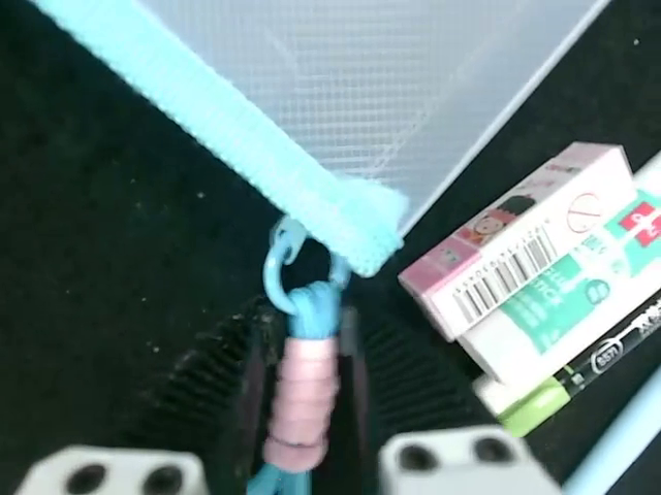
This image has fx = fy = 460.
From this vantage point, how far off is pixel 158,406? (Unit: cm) 8.5 centimetres.
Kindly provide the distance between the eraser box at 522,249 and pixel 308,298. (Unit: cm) 5.7 centimetres.
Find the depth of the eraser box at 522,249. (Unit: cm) 12.2 centimetres.
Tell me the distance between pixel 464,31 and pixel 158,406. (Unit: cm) 11.3 centimetres.
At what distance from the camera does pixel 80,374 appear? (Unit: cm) 12.4 centimetres.
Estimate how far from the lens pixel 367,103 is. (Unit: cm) 12.1 centimetres.
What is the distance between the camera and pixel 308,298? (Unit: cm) 11.6 centimetres.
